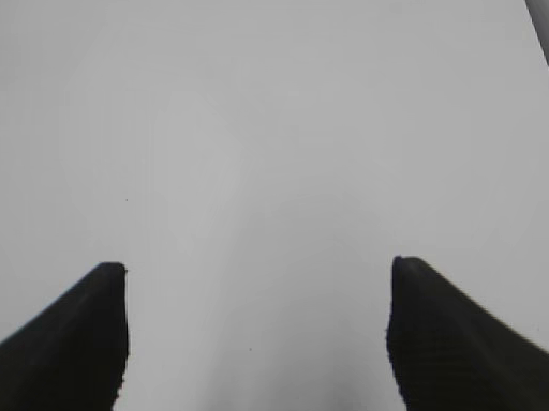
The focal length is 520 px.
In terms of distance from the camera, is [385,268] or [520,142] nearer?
[385,268]

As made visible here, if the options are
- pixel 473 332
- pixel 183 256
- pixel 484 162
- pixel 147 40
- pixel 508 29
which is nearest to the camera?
pixel 473 332

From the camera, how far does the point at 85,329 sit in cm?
9.3

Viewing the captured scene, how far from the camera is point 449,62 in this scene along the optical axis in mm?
521

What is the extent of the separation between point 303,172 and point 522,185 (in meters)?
0.181

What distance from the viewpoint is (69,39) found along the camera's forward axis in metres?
0.492

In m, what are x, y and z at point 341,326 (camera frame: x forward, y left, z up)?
(0.355, -0.045, -0.081)

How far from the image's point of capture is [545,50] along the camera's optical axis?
56.9 cm

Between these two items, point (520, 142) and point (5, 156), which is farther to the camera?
point (520, 142)

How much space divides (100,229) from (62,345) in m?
0.309

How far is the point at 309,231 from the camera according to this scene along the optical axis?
395mm

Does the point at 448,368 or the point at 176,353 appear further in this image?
the point at 176,353

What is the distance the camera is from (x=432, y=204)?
0.419 m

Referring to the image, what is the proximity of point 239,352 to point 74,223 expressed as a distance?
153mm

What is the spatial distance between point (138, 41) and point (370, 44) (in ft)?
0.748

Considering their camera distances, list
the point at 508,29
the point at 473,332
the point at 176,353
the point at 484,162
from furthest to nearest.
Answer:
the point at 508,29, the point at 484,162, the point at 176,353, the point at 473,332

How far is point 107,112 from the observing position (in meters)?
0.443

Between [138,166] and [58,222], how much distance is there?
74 millimetres

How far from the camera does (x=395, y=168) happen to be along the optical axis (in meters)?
0.437

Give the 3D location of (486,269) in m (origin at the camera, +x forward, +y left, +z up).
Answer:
(0.391, -0.155, -0.047)

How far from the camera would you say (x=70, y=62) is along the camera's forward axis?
474mm

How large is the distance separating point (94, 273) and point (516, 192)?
1.316ft

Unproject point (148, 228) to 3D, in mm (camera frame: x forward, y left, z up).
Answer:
(384, 92, -17)
